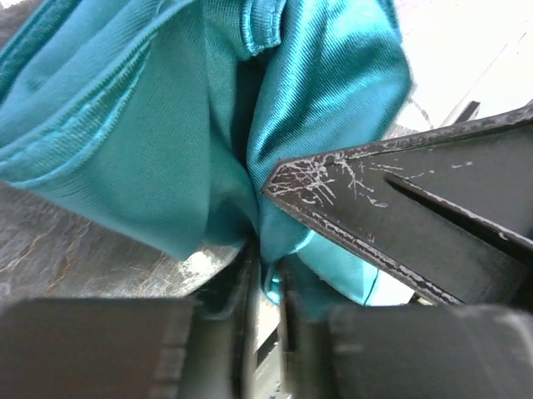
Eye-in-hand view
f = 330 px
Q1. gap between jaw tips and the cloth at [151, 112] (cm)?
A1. Roughly 8.8 centimeters.

